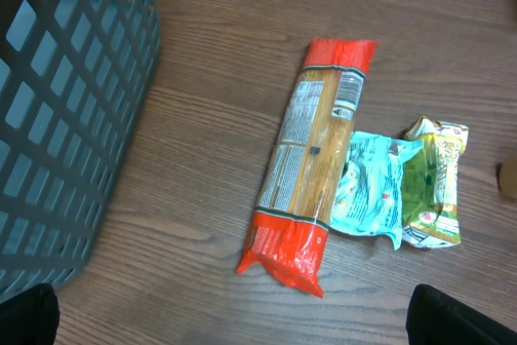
Q1. Tracing a straight line with your finger from the long orange-red package toward the green packet near (432, 230), do you move left or right?
A1. right

Q2. If this image were projected onto a thin screen and watched from in front of the screen, would the long orange-red package appear to the left or right of the green packet near (432, 230)?
A2. left

